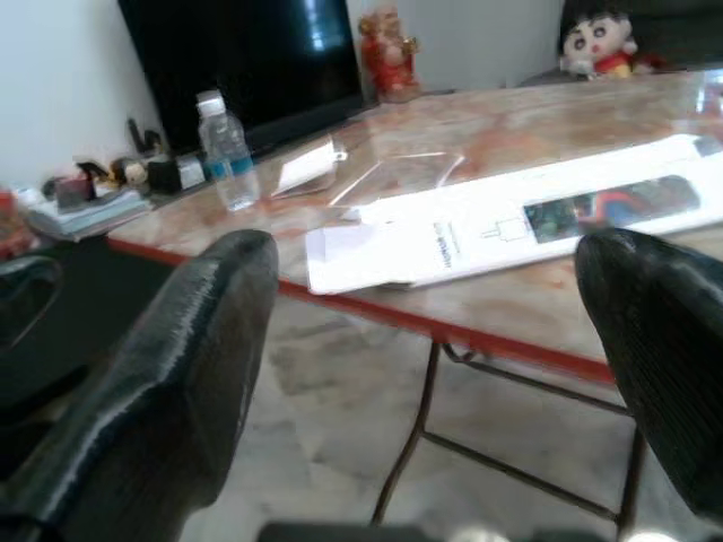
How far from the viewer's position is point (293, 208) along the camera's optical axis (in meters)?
0.521

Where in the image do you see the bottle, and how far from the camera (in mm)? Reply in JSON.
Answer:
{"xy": [225, 149], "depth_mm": 540}

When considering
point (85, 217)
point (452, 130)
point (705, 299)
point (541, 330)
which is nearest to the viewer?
point (705, 299)

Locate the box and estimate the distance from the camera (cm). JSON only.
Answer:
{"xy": [508, 232], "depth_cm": 31.7}

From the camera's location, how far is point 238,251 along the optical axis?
0.265 ft

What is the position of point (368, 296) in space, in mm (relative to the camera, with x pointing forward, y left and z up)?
(311, -5, -18)

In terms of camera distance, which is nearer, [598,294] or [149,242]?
[598,294]

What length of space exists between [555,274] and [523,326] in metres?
0.060

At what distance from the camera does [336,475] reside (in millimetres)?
1041

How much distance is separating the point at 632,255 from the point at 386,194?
16.99 inches

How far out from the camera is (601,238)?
92mm

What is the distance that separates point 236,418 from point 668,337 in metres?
0.070

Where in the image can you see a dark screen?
(247, 55)

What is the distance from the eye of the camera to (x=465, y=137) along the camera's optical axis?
715 millimetres

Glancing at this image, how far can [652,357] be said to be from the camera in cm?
7.5

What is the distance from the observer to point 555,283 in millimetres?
282

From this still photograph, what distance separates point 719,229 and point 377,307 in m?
0.227

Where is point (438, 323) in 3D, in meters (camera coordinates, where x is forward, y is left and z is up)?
(0.276, -0.047, -0.032)

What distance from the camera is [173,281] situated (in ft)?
0.232

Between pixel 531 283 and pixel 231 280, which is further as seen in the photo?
pixel 531 283
